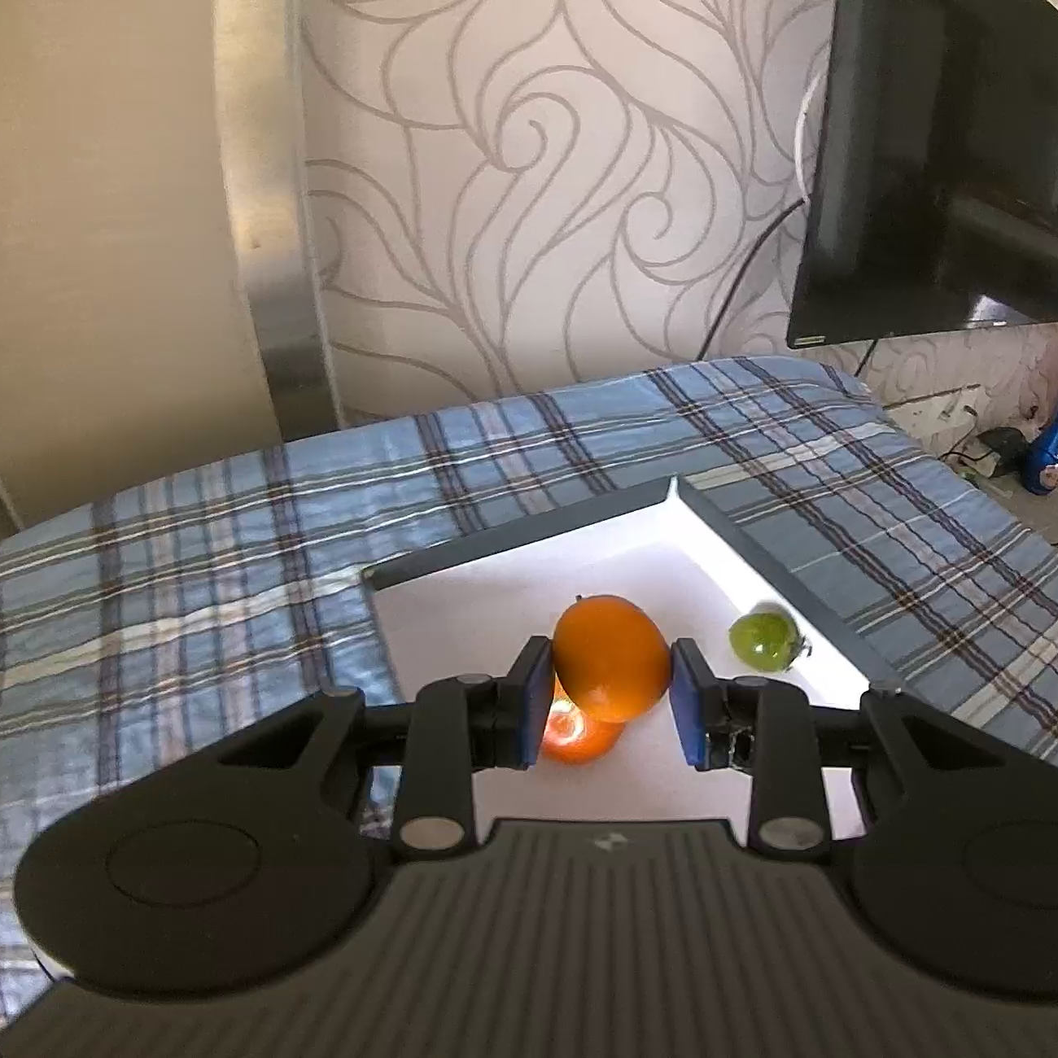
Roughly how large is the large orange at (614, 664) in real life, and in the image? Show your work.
Physical size: about 3.1 cm
Edges: (567, 608), (650, 706)
Apparent size = sqrt((650 - 567)^2 + (706 - 608)^2) = 128 px
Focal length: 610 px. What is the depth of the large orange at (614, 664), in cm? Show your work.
Depth = focal length * physical size / apparent size = 610 * 3.1 / 128 = 14.8 cm
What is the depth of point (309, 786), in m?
0.064
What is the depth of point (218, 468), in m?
0.330
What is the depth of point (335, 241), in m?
0.424
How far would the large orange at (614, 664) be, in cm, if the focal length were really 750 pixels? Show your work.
Depth = focal length * physical size / apparent size = 750 * 3.1 / 128 = 18.2 cm
